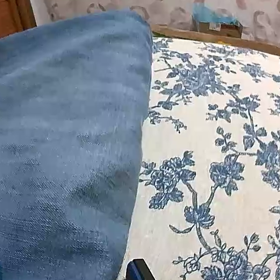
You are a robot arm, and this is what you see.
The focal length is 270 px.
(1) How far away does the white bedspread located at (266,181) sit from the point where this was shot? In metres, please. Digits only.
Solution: 0.139
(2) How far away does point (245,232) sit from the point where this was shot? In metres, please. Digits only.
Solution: 0.114
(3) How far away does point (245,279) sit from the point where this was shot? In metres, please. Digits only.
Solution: 0.097
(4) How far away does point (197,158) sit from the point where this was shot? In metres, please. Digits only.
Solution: 0.152
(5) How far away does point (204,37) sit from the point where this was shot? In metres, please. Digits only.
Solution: 1.408
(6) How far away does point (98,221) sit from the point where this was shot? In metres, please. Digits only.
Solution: 0.109
